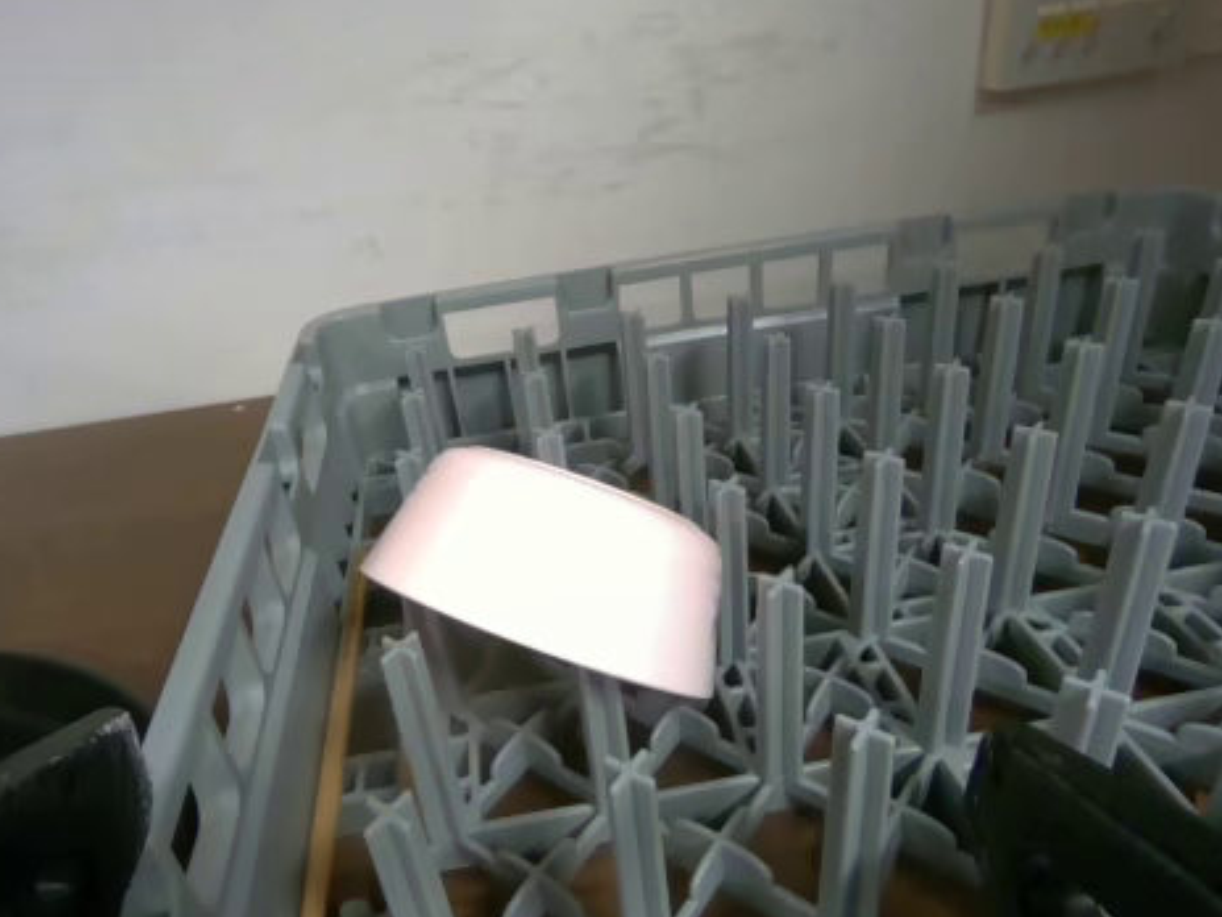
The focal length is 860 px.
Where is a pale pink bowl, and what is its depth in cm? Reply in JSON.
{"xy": [538, 554], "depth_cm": 23.6}
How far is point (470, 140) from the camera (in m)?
0.564
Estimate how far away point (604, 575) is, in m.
0.236
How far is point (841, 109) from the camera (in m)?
0.570
